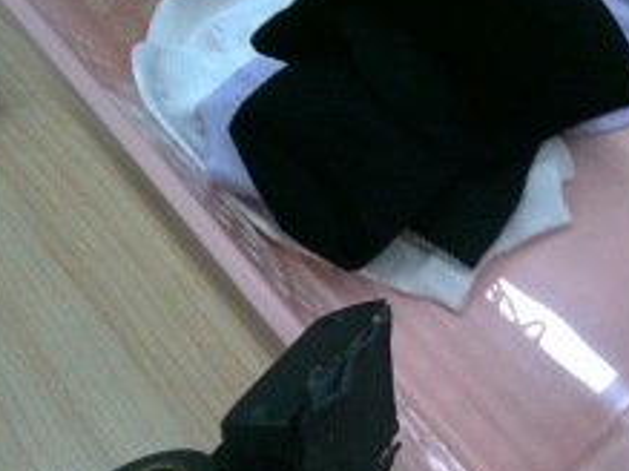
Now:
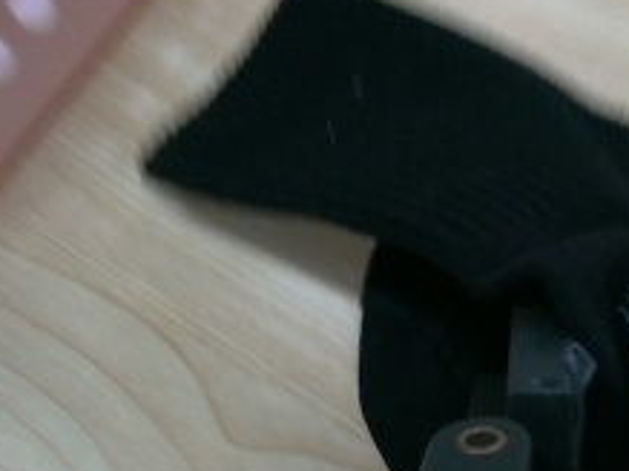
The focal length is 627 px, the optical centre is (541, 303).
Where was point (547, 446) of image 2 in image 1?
on the gripper
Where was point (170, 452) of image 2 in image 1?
out of view
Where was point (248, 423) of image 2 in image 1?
out of view
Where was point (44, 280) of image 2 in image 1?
out of view
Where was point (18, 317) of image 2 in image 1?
out of view
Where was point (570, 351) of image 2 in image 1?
on the gripper
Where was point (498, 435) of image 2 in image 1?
on the gripper
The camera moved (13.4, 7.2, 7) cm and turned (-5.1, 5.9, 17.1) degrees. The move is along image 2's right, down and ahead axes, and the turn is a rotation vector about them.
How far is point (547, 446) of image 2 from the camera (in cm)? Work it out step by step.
In image 1: it moves with the camera, so can't triangulate
Depth ≈ 7.7 cm
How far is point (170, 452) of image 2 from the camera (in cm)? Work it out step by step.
In image 1: out of view, so can't triangulate
Depth ≈ 14.0 cm
